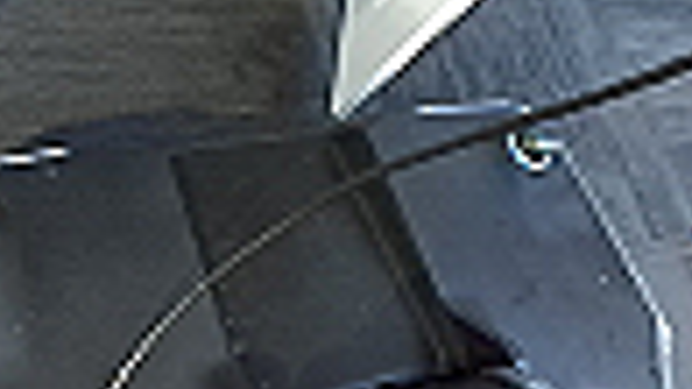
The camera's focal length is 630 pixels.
Query: Which of pixel (137,236) or pixel (582,321) is the shorter distance from the camera?
A: pixel (582,321) B: pixel (137,236)
Result: B
Query: Say the depth of pixel (24,102).
A: 33.5 centimeters B: 71.3 centimeters
Result: B
Query: Work out how far pixel (511,201) is from pixel (342,109).
A: 6.1 centimeters B: 13.4 centimeters C: 29.4 centimeters D: 2.8 centimeters
Result: C
Query: What's the distance to pixel (24,123) from the camera position?
A: 331.1 centimeters B: 70.5 centimeters C: 717.6 centimeters D: 152.7 centimeters
Result: B
Query: distance camera pixel (667,102)
A: 245.9 centimeters B: 128.8 centimeters C: 469.3 centimeters
Result: B
Query: I'd like the distance from the camera to pixel (342,109).
A: 173.6 centimeters B: 42.4 centimeters C: 85.7 centimeters D: 20.9 centimeters
Result: C
Query: If you measured straight from pixel (24,123) to pixel (24,102) with a ruler, what would you get?
A: 5.3 centimeters B: 2.8 centimeters
Result: B
Query: Pixel (511,201) — depth?
A: 64.5 centimeters B: 118.0 centimeters
Result: A
